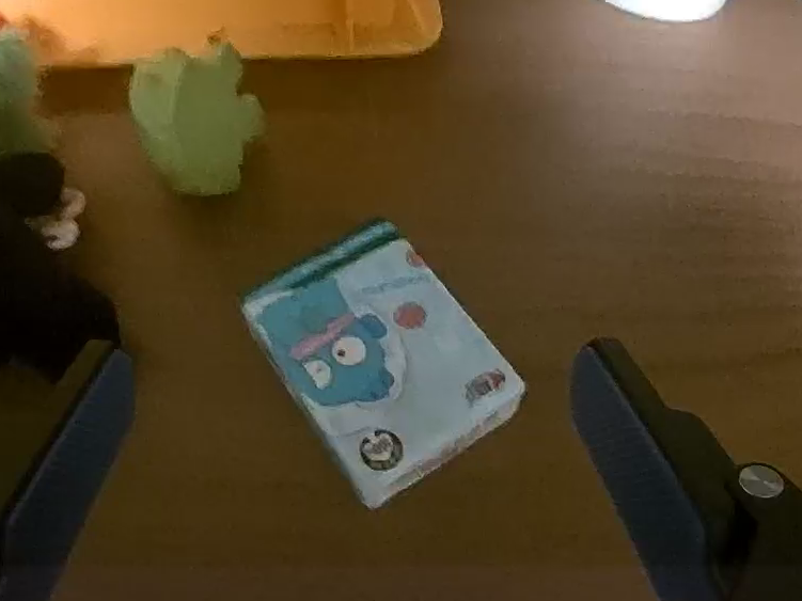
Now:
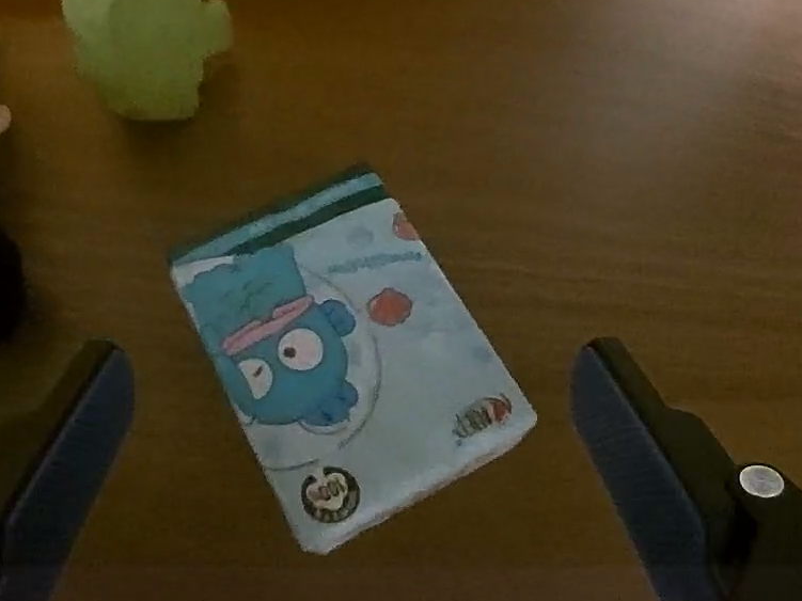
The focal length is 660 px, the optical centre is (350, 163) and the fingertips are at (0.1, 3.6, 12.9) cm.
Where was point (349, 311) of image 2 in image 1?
[381, 320]
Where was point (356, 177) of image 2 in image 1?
[375, 225]
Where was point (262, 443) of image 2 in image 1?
[326, 419]
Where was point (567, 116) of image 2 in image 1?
[540, 163]
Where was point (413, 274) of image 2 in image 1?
[425, 291]
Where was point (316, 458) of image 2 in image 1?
[368, 425]
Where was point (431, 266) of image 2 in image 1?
[437, 284]
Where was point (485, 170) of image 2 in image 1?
[474, 212]
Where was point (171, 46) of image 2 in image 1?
[219, 135]
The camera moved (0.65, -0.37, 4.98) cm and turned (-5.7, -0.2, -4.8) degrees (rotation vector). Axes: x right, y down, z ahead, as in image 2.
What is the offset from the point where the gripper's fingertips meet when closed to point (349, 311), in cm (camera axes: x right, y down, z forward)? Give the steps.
Match in image 1: (381, 320)
Lens distortion: small
Without the rotation = (381, 320) rotated by (5.7, 0.2, 4.8) degrees = (372, 254)
Parallax in y = 254 − 311 = -57 px
Pixels from centre = 254 − 163 = 91 px
Depth = (focal length × move down − pixels from centre × move ahead) / parallax = (660 × (-0.37) − 91 × 4.98) / (-57) = (-244.2 − 453.18) / (-57) = -697.38 / (-57) = 12.2 cm
Right of the camera = (x − centre x) × depth / focal length = (349 − 350) × 12.2 / 660 = 0.0 cm
Down from the camera = (y − centre y) × depth / focal length = (311 − 163) × 12.2 / 660 = 2.7 cm
From the fingertips = (right, down, depth) − fingertips = (0.0, 2.7, 12.2) − (0.1, 3.6, 12.9) = (-0.1, -0.9, -0.7) cm
Would closing now pinch that exact spot? maybe
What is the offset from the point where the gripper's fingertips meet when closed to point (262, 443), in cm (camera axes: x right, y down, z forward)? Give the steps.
Match in image 1: (326, 419)
Lens distortion: large, but it has little effect on this depth
Without the rotation = (326, 419) rotated by (5.7, 0.2, 4.8) degrees = (311, 343)
Parallax in y = 343 − 443 = -100 px
Pixels from centre = 343 − 163 = 180 px
Depth = (focal length × move down − pixels from centre × move ahead) / parallax = (660 × (-0.37) − 180 × 4.98) / (-100) = (-244.2 − 896.4) / (-100) = -1140.6 / (-100) = 11.4 cm
Right of the camera ≈ -1.6 cm
Down from the camera ≈ 5.2 cm
From the fingertips = (right, down, depth) − fingertips = (-1.6, 5.2, 11.4) − (0.1, 3.6, 12.9) = (-1.7, 1.6, -1.5) cm
Would closing now pinch that exact spot? maybe
